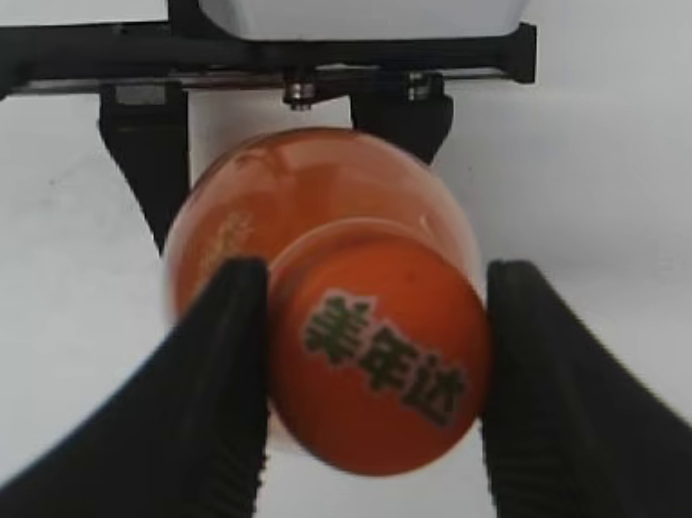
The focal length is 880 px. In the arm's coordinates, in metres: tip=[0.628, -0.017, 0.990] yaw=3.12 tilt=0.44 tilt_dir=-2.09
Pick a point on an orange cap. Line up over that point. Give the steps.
Orange cap: at (380, 370)
Spot straight below the gripper: (379, 336)
Offset right in the image ~ -0.003 m
Offset up in the image ~ 0.000 m
Image right, in the arm's axes = (cos(yaw), sin(yaw)) = (cos(3.12), sin(3.12)) = (-1.000, 0.022)
Image up, in the arm's axes = (-sin(yaw), cos(yaw)) = (-0.022, -1.000)
Move = offset right * image right + offset up * image up = -0.003 * (-1.000, 0.022) + 0.000 * (-0.022, -1.000) = (0.003, 0.000) m
Goal = tip + move = (0.628, -0.017) + (0.003, 0.000) = (0.631, -0.017) m
Distance to move = sqrt(0.003**2 + 0.000**2) = 0.003 m
Already lined up (within 0.02 m)? 0.003 < 0.02, so yes
